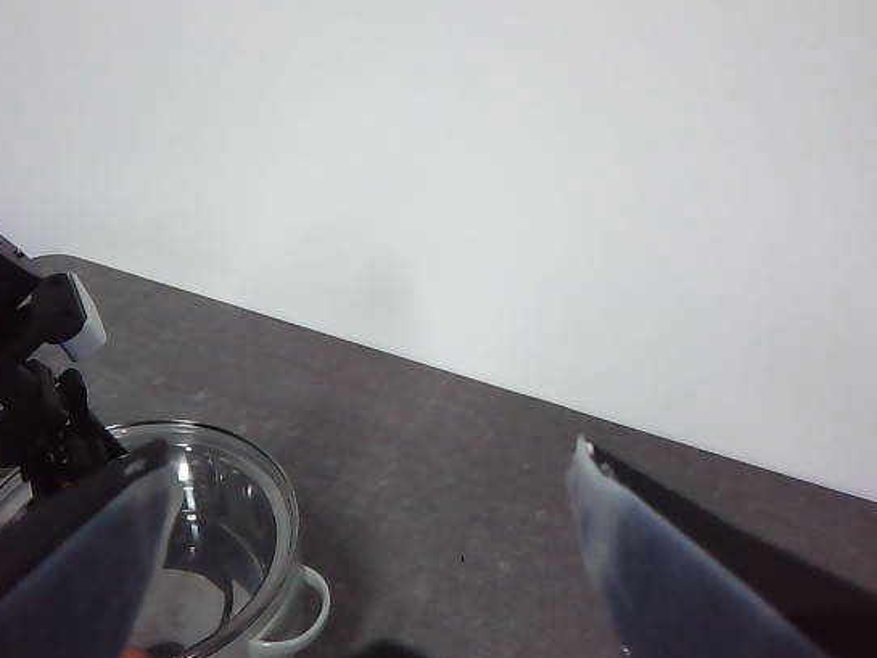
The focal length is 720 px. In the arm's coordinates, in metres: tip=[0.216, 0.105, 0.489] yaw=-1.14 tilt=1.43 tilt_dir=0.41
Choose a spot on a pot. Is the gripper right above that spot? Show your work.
Pot: pixel (250, 633)
Where the gripper would land: below the image
Error right in the image ≈ -0.040 m
Error up in the image ≈ 0.213 m
Image right, in the arm's axes = (cos(yaw), sin(yaw)) = (cos(-1.14), sin(-1.14)) = (0.418, -0.909)
Image up, in the arm's axes = (-sin(yaw), cos(yaw)) = (0.909, 0.418)
Move = error right · image right + error up · image up = -0.040 · (0.418, -0.909) + 0.213 · (0.909, 0.418) = (0.177, 0.125) m
Target = tip + move = (0.216, 0.105) + (0.177, 0.125) = (0.393, 0.230) m
Distance to move = √(0.177² + 0.125²) = 0.217 m
Lined up (within 0.02 m)? 0.217 ≥ 0.02, so no
